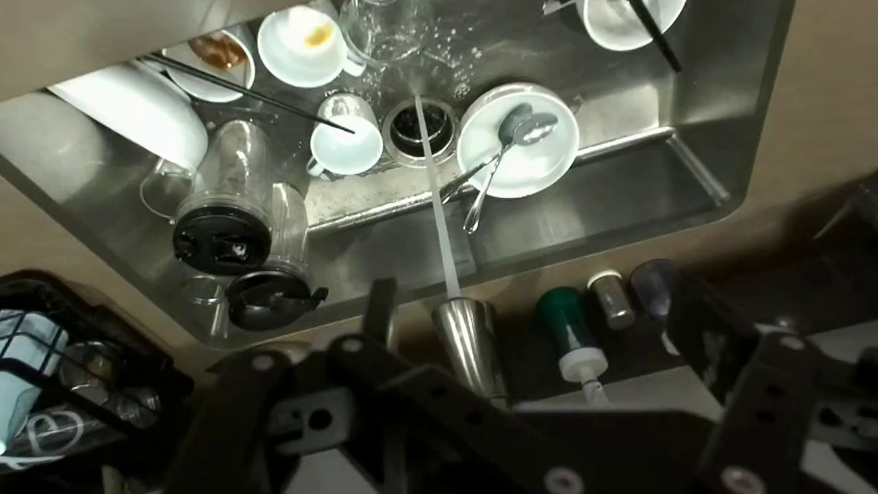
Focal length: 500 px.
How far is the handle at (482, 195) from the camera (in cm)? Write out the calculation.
Actual size ≈ 12.2 cm
Endpoints: (467, 232), (502, 149)
Apparent size = √((502 - 467)² + (232 - 149)²) = 90 px
Depth = focal length × actual size / apparent size = 500 × 12.2 / 90 = 67.8 cm
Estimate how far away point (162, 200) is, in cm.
68.7
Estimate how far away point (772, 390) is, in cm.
9.2
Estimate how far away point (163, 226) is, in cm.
69.7
